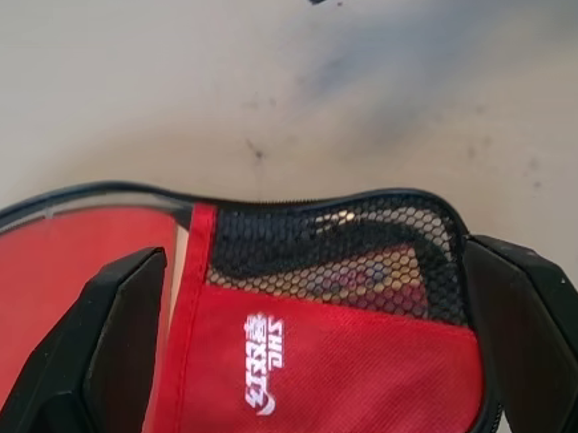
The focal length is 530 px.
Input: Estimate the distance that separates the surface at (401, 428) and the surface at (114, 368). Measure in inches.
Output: 5.2 inches.
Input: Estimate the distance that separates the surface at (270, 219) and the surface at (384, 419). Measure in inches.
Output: 4.2 inches.
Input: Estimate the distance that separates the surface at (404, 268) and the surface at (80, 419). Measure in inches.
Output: 6.9 inches.
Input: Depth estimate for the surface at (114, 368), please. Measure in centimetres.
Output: 8.7 centimetres.
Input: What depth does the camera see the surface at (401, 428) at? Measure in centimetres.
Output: 18.6 centimetres.
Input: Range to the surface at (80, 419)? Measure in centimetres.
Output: 7.4 centimetres.
